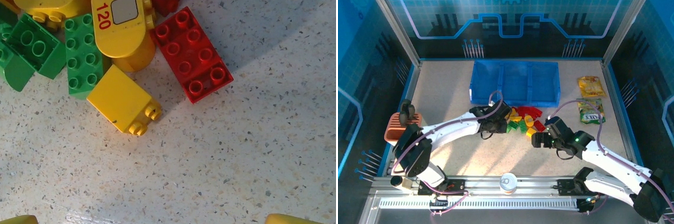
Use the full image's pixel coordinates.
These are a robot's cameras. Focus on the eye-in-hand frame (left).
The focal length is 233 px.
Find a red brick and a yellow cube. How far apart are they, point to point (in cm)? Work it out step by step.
Red brick: pixel (194, 53), depth ≈ 16.0 cm
Yellow cube: pixel (119, 103), depth ≈ 15.9 cm
Offset in the image plane ≈ 6.2 cm
Depth offset = 16.0 - 15.9 = 0.1 cm
Total distance = √(offset in the image plane² + depth offset²) = √(6.2² + 0.1²) = 6.2 cm
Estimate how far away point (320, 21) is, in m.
0.16
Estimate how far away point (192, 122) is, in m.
0.18
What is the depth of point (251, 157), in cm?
16.5
